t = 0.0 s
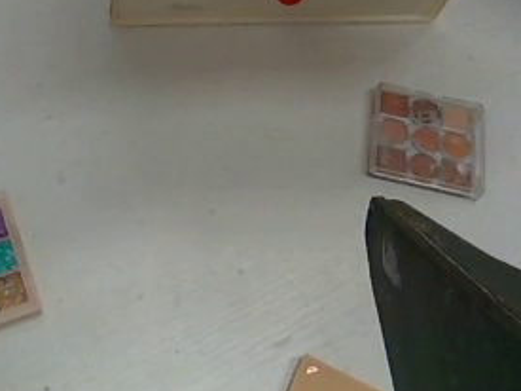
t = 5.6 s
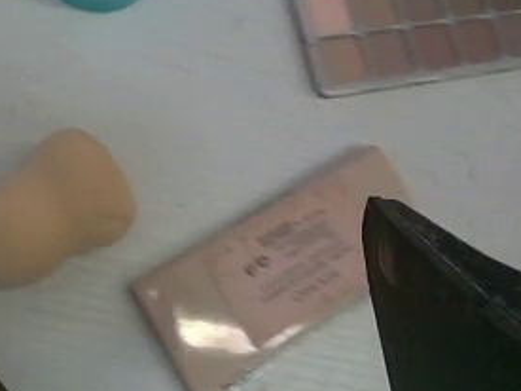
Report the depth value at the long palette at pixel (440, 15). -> roughly 30.9 cm
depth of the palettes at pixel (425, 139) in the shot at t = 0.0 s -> roughly 47.8 cm
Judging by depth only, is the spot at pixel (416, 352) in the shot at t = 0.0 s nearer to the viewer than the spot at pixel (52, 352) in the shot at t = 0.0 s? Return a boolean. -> true
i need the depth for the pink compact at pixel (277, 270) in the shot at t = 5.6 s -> roughly 25.5 cm
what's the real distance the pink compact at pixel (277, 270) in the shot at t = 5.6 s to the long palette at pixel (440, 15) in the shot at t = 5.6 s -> roughly 13.1 cm
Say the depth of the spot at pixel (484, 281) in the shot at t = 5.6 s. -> roughly 10.2 cm
